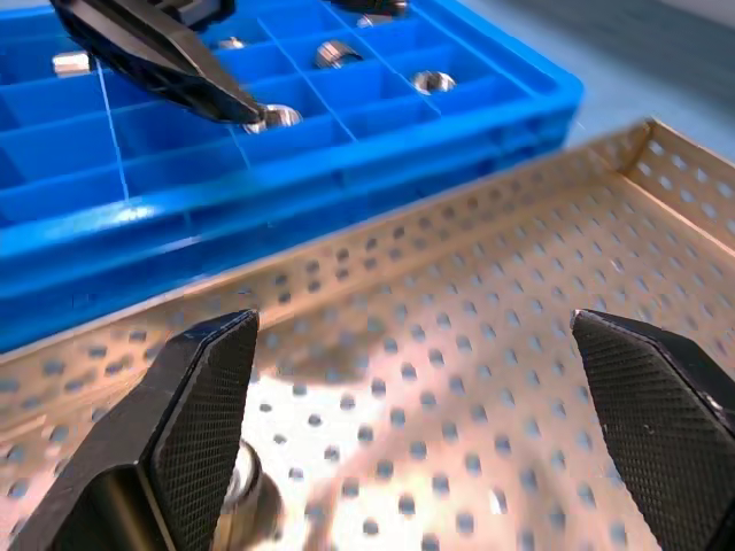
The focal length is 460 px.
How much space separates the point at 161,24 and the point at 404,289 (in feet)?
0.468

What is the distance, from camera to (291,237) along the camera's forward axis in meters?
0.210

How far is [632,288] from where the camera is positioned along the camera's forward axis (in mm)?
223

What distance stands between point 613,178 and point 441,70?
132 millimetres

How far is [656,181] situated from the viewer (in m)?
0.263

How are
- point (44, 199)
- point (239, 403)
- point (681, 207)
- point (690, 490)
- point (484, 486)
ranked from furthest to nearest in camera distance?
point (681, 207)
point (44, 199)
point (484, 486)
point (239, 403)
point (690, 490)

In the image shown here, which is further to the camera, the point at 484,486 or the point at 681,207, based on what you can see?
the point at 681,207

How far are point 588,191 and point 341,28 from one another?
207 mm

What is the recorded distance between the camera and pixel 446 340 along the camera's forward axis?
20.1 centimetres

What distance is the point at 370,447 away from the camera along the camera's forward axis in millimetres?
170

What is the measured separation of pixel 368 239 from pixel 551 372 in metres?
0.098

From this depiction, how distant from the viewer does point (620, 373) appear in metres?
0.083

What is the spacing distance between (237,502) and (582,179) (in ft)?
0.812

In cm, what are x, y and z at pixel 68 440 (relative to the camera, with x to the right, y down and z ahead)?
(-10.7, 6.1, 16.6)

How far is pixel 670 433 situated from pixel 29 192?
0.798 feet

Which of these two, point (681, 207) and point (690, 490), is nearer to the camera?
point (690, 490)

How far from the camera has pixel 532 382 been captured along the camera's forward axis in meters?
0.189

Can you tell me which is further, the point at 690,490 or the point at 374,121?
the point at 374,121

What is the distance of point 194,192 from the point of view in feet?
0.575

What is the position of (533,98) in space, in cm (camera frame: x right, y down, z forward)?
(9.0, -9.0, 23.0)

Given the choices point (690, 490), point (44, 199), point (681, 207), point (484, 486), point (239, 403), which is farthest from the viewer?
point (681, 207)

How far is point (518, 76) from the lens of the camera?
26.4cm

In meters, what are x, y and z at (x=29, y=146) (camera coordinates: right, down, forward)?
(-0.169, -0.066, 0.231)
